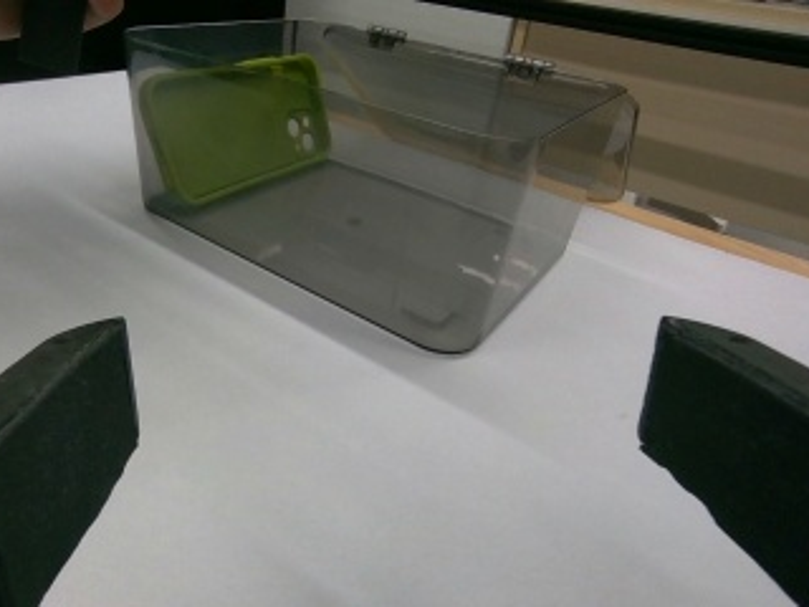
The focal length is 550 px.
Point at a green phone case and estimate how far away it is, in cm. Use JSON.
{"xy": [236, 117], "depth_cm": 25.7}
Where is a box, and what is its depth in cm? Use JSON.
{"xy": [370, 158], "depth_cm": 22.2}
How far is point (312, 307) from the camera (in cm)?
26.7
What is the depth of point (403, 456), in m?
0.196
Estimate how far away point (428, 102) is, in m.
0.374
